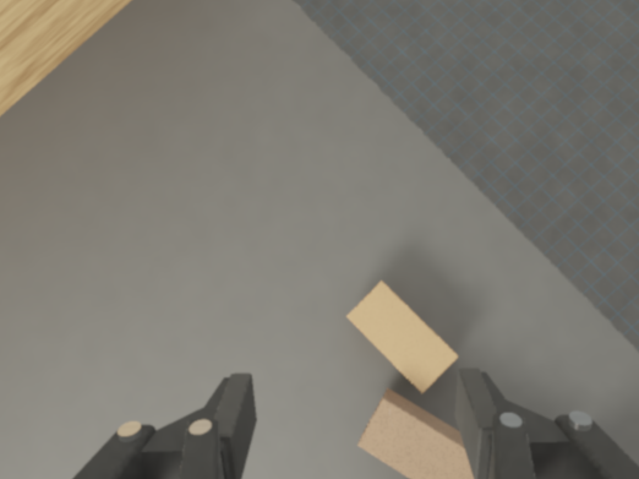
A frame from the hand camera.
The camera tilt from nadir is 15°.
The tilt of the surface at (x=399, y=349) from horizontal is 0°.
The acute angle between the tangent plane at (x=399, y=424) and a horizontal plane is 0°.
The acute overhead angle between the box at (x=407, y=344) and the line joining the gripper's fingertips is 46°.
